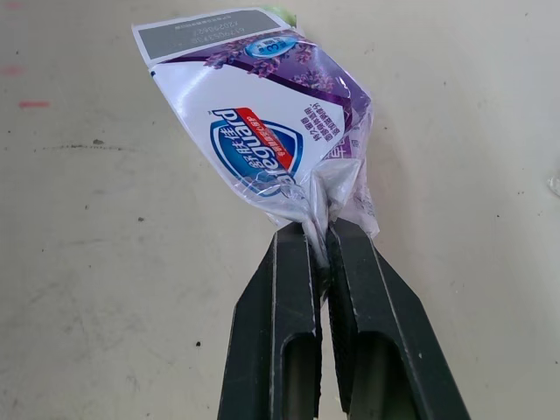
> How far from pixel 172,388 is pixel 215,54 (cm)? Round it.
12 centimetres
> For pixel 207,206 and pixel 521,191, whose distance to the camera is larger?
Pixel 521,191
> Which would the camera see as farther away: pixel 190,188 or pixel 172,388?
Pixel 190,188
